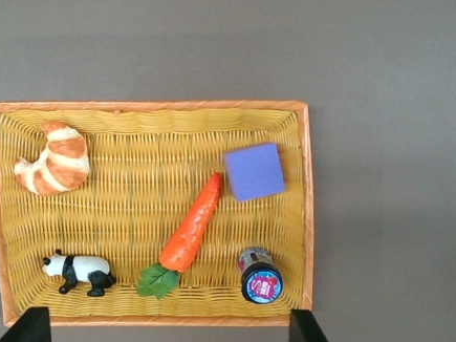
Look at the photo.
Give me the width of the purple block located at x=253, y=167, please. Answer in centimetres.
about 6.4 cm
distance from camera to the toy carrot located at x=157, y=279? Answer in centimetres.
about 53.4 cm
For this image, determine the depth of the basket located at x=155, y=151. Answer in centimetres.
about 55.3 cm
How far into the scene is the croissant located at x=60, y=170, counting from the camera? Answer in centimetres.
about 50.4 cm
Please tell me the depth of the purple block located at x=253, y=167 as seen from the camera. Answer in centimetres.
about 49.1 cm
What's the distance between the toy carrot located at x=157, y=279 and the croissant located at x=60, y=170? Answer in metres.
about 0.188 m
